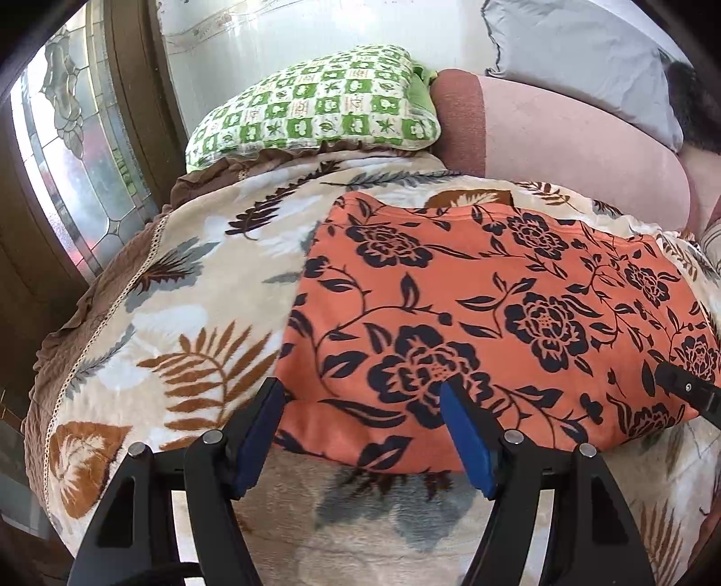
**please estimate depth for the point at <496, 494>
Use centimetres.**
~5.8 centimetres

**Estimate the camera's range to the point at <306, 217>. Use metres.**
~0.332 metres

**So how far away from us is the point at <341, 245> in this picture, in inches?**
~9.2 inches

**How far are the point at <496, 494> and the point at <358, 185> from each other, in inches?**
~15.6 inches

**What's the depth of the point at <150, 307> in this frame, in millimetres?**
~257 millimetres

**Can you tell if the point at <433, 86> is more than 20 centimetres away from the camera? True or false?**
true

